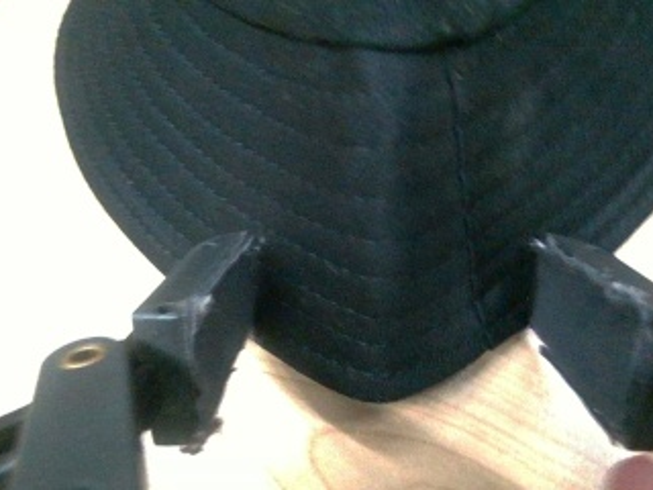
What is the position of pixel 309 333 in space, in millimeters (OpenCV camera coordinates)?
(-3, 19, 94)

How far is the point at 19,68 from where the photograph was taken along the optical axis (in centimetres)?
18.1

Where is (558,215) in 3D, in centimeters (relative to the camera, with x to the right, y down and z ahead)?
(5.2, -0.7, 9.6)

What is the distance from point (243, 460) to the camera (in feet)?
0.34

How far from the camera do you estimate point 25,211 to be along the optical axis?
147 millimetres

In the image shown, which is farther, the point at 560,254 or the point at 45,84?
the point at 45,84

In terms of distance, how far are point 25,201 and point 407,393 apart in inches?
5.38

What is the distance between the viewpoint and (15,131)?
0.540ft

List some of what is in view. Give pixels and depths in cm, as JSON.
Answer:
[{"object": "folded brim", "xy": [396, 337], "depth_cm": 8.8}]

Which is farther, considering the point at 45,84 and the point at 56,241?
the point at 45,84

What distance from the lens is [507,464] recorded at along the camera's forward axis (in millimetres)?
95

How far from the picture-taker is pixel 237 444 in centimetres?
10.5

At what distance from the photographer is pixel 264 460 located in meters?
0.10

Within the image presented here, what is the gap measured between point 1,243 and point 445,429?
142 millimetres

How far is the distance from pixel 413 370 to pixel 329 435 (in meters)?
0.03

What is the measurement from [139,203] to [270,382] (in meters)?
0.06

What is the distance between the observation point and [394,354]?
0.09 m
